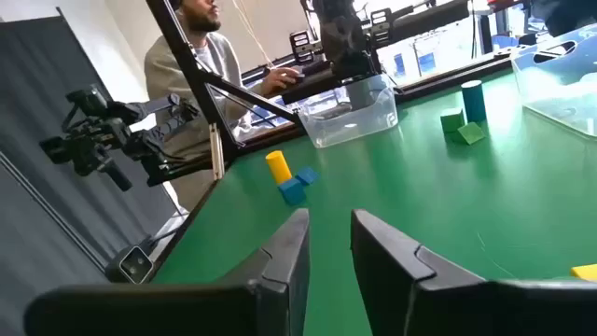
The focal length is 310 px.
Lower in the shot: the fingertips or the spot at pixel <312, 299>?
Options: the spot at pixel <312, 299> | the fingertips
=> the spot at pixel <312, 299>
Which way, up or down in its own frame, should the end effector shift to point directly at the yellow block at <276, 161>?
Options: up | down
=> down
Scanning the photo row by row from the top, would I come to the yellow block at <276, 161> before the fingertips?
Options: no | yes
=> yes
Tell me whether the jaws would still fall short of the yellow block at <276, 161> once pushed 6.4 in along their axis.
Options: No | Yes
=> Yes
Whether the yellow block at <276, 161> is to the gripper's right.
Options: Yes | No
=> No
